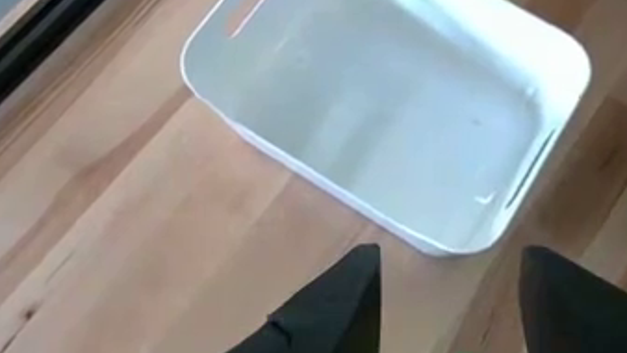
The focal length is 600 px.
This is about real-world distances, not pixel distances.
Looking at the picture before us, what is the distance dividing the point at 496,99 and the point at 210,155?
0.632 ft

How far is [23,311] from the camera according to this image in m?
0.391

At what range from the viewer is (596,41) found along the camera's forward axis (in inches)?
15.66

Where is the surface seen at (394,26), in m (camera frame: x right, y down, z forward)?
(0.056, -0.103, 0.411)

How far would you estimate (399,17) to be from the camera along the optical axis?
1.332 ft

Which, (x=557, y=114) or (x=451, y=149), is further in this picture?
(x=451, y=149)

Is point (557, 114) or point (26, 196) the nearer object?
point (557, 114)

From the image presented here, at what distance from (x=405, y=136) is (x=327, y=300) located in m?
0.320

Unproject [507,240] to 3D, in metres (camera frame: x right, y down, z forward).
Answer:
(0.123, 0.041, 0.369)

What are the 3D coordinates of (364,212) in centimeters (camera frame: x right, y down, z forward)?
(3.2, 2.2, 37.0)

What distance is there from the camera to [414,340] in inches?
14.18

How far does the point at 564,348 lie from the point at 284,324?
0.039 metres

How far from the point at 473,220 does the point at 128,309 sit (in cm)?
21.9

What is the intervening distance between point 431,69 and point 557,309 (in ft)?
1.107

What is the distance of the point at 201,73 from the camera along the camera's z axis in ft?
1.171

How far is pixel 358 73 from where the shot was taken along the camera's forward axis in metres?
0.408

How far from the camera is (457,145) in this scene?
388mm

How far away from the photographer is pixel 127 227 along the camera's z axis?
0.398 meters

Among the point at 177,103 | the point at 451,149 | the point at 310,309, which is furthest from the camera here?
the point at 177,103

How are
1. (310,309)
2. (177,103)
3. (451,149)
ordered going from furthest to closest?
1. (177,103)
2. (451,149)
3. (310,309)

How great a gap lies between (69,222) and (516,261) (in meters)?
0.282

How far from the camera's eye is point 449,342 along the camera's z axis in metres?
0.358

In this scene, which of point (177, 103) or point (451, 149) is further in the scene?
point (177, 103)
